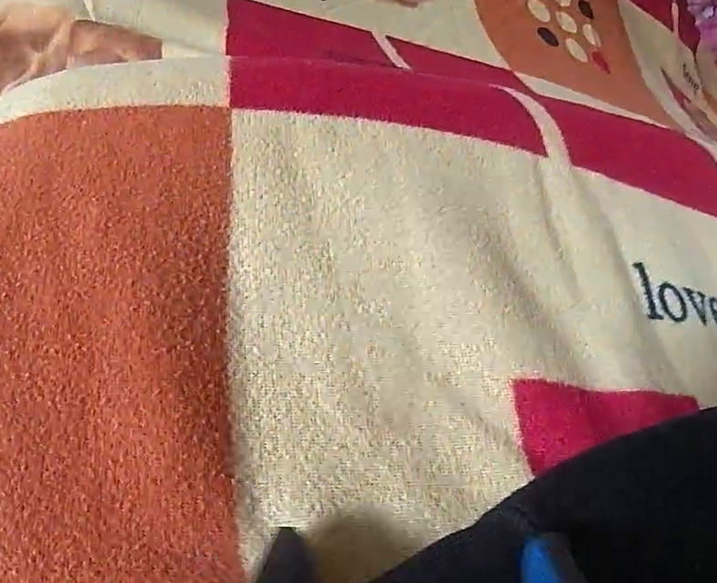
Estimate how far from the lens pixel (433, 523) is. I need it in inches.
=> 5.0 inches
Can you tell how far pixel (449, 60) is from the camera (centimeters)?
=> 45.6 centimeters
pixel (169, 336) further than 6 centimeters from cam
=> Yes
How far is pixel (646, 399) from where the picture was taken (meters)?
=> 0.168 meters
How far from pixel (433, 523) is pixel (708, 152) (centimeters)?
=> 27.5 centimeters
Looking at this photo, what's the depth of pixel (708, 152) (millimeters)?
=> 274 millimeters
